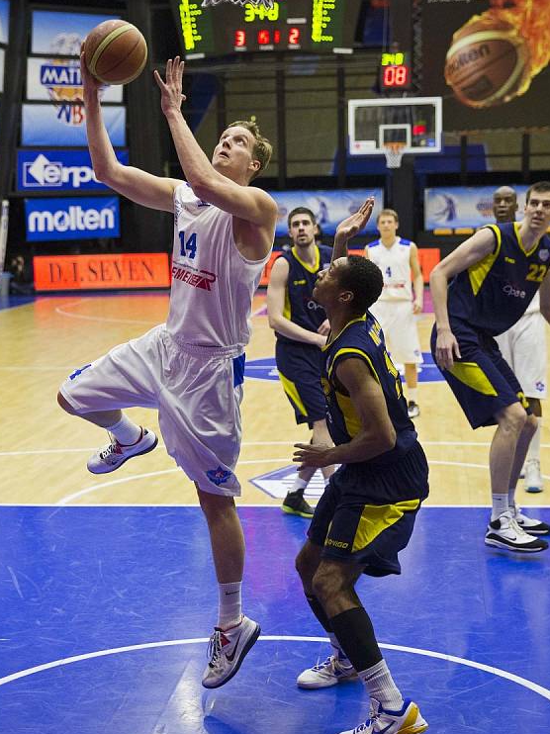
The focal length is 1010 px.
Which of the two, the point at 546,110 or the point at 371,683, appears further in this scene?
the point at 546,110

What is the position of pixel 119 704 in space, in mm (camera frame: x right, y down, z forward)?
(-587, 1273, 3810)

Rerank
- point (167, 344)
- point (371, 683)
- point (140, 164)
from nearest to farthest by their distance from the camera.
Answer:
point (371, 683) < point (167, 344) < point (140, 164)

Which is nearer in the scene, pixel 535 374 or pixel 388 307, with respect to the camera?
pixel 535 374

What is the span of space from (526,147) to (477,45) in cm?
420

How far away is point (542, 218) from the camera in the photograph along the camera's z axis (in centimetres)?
540

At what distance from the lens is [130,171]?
4.22 meters

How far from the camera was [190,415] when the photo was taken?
4017 millimetres

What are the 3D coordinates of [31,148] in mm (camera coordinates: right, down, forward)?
(-5434, -4860, 22665)

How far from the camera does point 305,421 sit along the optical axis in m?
6.46

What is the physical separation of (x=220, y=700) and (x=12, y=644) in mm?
1045

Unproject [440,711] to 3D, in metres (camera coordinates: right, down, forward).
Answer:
(0.61, 1.27, 3.72)

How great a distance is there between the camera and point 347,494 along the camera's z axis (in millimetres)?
3631

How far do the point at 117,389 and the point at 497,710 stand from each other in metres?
1.92

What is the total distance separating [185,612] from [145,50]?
2.51 metres

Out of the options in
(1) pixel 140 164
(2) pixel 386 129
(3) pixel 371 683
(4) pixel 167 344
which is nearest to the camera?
(3) pixel 371 683

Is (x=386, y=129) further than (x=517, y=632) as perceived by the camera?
Yes

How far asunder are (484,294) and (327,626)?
95.4 inches

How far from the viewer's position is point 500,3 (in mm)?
20953

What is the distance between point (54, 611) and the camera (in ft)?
15.6

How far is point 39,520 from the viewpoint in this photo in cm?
625

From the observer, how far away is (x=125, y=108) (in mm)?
23017

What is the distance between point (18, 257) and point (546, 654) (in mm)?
20596
